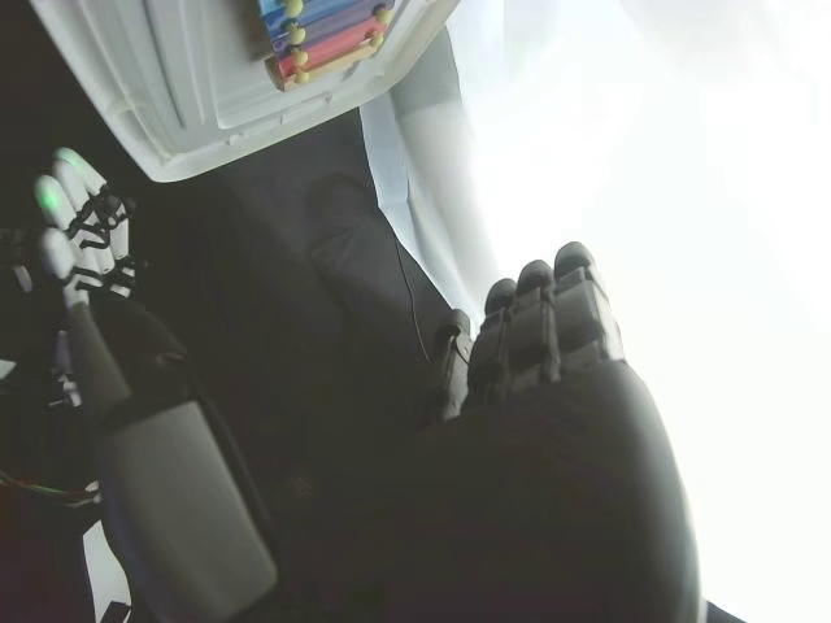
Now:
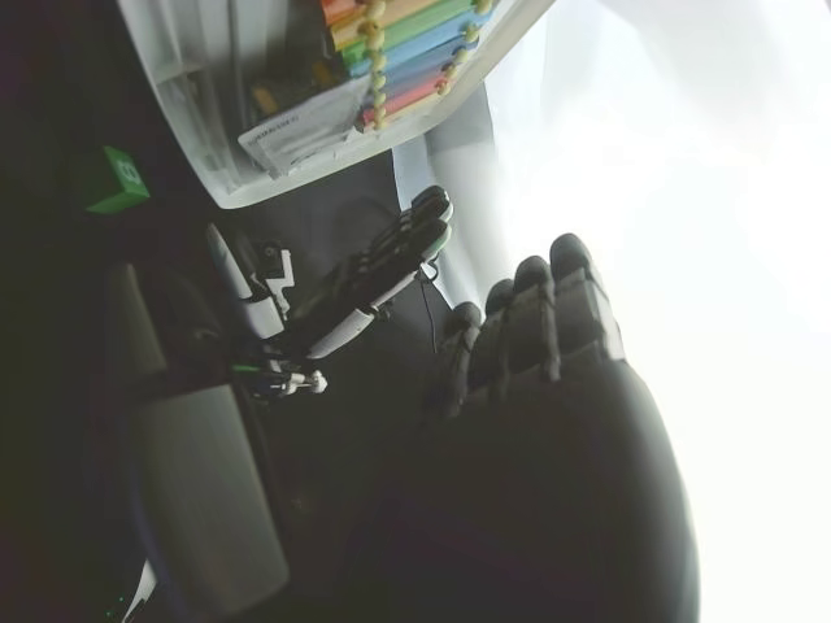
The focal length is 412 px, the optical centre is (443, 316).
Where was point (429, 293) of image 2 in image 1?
[405, 263]
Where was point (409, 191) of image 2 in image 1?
[380, 159]
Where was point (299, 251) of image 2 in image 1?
[272, 230]
